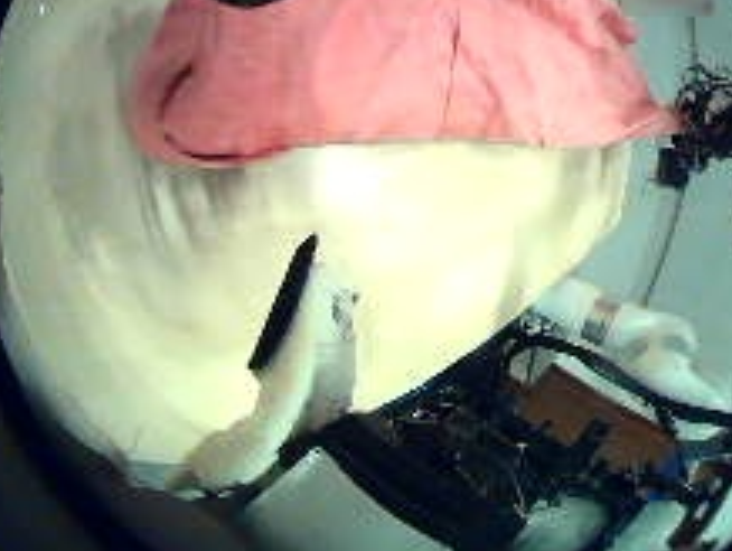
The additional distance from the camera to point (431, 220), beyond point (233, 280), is 3 centimeters.
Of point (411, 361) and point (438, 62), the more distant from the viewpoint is point (411, 361).
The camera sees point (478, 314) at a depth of 30 centimeters.
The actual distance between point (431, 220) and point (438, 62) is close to 12 centimeters.
